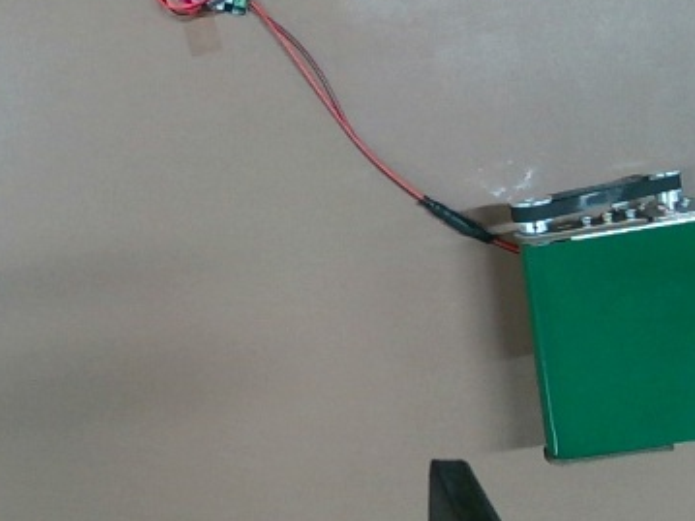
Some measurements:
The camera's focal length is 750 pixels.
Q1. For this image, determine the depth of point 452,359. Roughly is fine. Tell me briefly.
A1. Around 59 cm.

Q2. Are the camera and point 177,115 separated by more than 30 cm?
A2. yes

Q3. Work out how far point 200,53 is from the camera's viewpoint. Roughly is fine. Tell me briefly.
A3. Point 200,53 sits about 53 cm away.

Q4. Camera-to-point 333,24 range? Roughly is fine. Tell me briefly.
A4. That's 53 cm.

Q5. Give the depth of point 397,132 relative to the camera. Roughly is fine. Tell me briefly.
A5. That's 55 cm.

